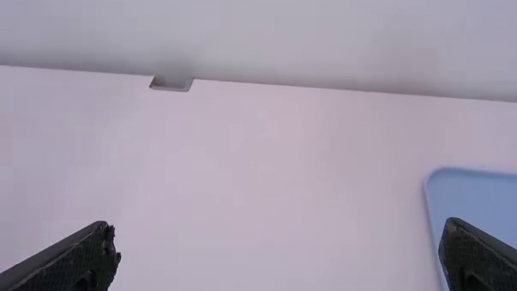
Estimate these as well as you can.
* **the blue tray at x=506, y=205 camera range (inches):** 14.5
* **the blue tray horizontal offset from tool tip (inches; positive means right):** 10.0
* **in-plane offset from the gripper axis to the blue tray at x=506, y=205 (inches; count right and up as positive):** 10.0, -7.0
